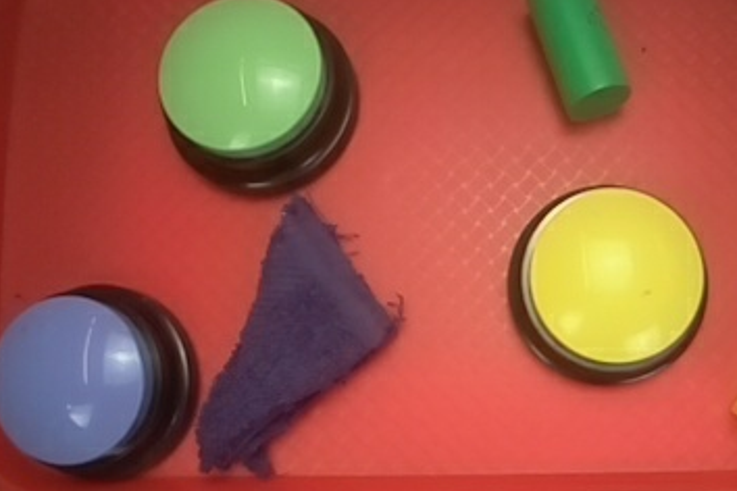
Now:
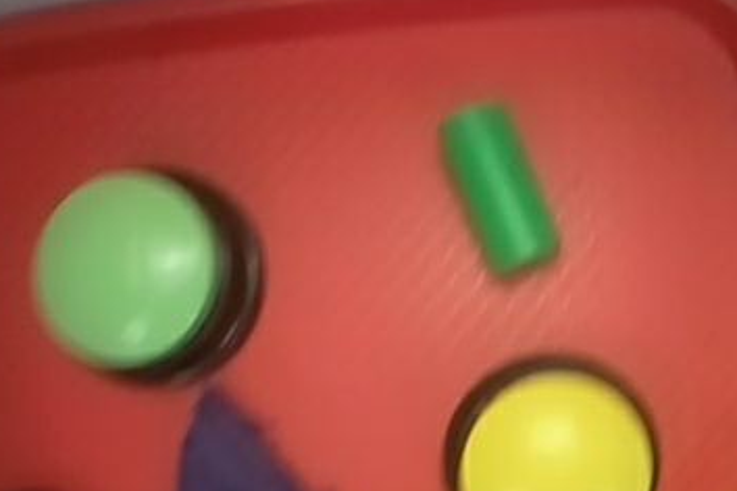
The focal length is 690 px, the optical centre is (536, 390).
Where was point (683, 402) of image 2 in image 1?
[729, 247]
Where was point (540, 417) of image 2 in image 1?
[605, 222]
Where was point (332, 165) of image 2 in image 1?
[429, 18]
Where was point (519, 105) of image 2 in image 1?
out of view
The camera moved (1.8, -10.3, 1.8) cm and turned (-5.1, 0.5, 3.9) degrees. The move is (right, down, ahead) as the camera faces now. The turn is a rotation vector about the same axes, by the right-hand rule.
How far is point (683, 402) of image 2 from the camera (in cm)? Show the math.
Match in image 1: (729, 247)
Lens distortion: small
Without the rotation = (729, 247) rotated by (5.1, -0.5, -3.9) degrees = (715, 169)
Parallax in y = 169 - 402 = -233 px
Pixels from centre = 169 - 390 = -221 px
Depth = (focal length * move down - pixels from centre * move ahead) / parallax = (690 * (-10.3) - (-221) * 1.8) / (-233) = (-7107 - (-397.8)) / (-233) = -6709.2 / (-233) = 28.8 cm
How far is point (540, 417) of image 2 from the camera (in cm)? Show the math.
Match in image 1: (605, 222)
Lens distortion: small
Without the rotation = (605, 222) rotated by (5.1, -0.5, -3.9) degrees = (587, 151)
Parallax in y = 151 - 417 = -266 px
Pixels from centre = 151 - 390 = -239 px
Depth = (focal length * move down - pixels from centre * move ahead) / parallax = (690 * (-10.3) - (-239) * 1.8) / (-266) = (-7107 - (-430.2)) / (-266) = -6676.8 / (-266) = 25.1 cm
